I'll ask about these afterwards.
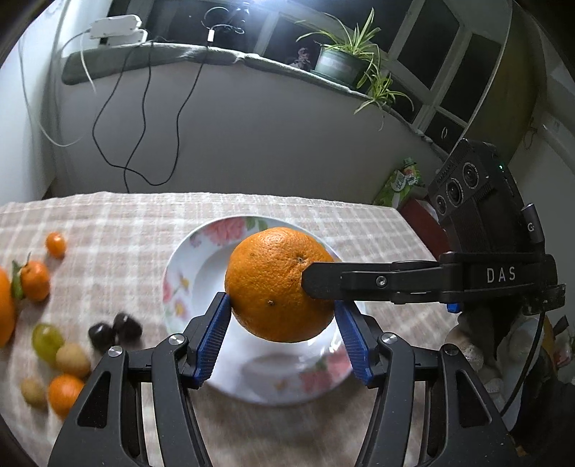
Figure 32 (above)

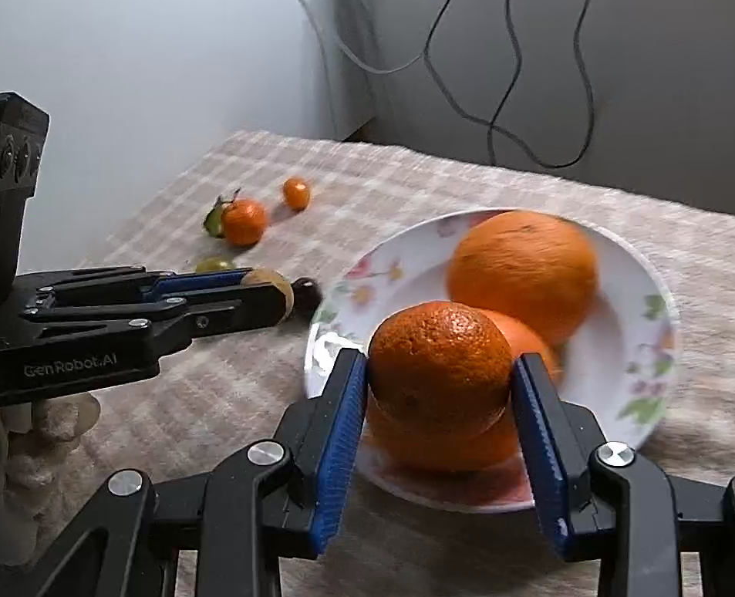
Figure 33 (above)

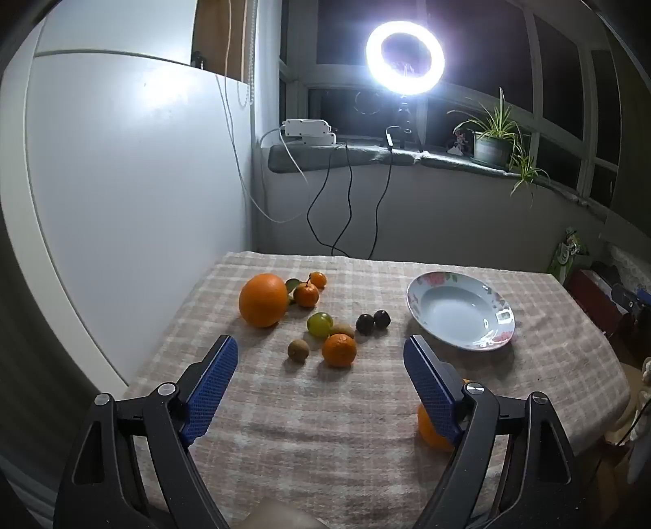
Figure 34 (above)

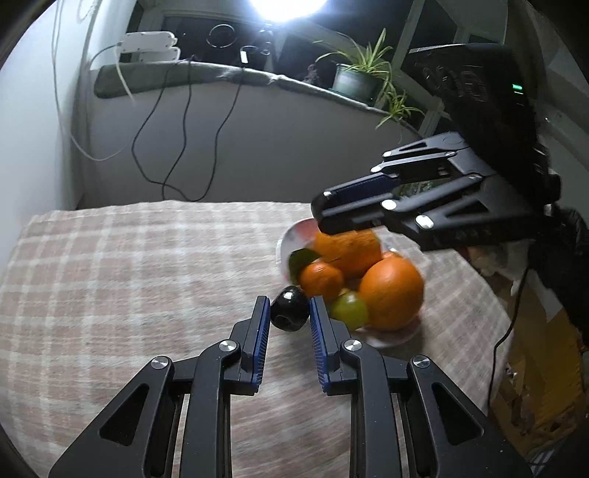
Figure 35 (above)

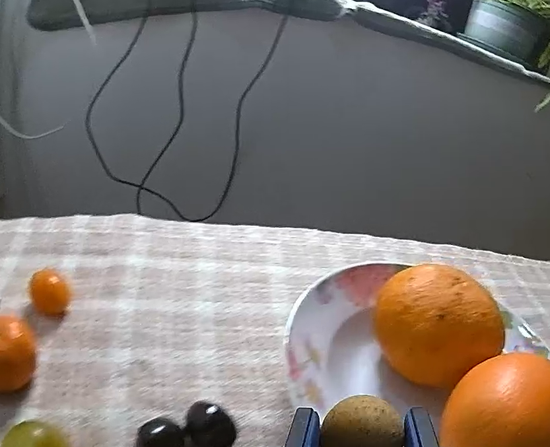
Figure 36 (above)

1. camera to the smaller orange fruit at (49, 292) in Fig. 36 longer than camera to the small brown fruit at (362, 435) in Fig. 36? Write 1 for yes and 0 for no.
1
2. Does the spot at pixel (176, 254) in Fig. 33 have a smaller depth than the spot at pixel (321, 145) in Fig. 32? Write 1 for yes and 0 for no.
1
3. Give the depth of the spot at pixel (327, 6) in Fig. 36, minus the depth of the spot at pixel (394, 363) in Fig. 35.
41.4 centimetres
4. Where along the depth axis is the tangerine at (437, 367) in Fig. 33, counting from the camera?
Approx. 11.1 centimetres
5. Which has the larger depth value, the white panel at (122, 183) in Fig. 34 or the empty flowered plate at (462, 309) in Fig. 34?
The empty flowered plate
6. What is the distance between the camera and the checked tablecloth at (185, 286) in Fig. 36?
Approx. 25.6 centimetres
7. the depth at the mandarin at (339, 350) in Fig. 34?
Approx. 26.8 centimetres
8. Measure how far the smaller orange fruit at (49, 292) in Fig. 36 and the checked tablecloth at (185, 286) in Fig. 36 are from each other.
Approx. 8.8 centimetres
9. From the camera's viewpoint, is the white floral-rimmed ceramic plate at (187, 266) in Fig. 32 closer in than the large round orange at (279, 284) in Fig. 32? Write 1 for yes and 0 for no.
0
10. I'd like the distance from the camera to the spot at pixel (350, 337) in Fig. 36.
Approx. 21.9 centimetres
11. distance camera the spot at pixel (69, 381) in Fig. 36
Approx. 18.1 centimetres
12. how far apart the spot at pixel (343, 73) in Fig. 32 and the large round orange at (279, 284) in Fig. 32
Approx. 66.0 centimetres
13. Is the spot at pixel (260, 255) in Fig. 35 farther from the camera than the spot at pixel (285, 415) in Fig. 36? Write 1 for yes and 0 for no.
1
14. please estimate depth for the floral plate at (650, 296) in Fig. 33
Approx. 20.4 centimetres
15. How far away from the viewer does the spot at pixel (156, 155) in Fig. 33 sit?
Approx. 50.7 centimetres
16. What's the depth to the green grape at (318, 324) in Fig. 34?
Approx. 31.5 centimetres
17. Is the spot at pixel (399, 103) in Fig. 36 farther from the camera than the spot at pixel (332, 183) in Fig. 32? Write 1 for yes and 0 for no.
0
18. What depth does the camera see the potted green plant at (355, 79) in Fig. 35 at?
Approx. 55.6 centimetres
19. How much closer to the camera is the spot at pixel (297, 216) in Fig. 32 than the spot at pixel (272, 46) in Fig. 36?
18.6 centimetres
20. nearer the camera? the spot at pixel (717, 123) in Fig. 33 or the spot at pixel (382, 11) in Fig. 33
The spot at pixel (717, 123) in Fig. 33
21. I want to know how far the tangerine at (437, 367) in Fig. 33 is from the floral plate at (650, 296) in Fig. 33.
Approx. 15.3 centimetres
